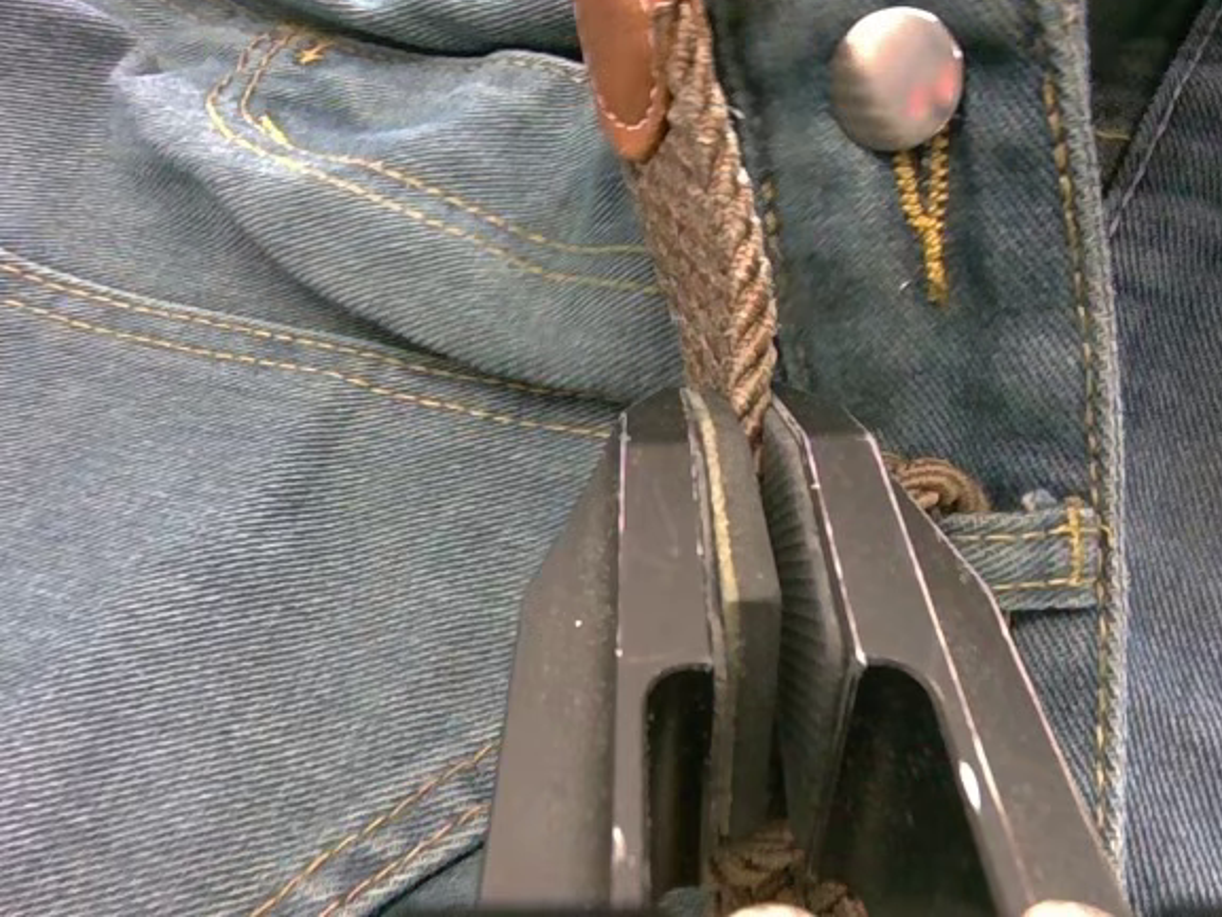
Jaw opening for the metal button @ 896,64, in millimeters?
14 mm.
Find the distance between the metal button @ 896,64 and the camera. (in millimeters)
86 mm.
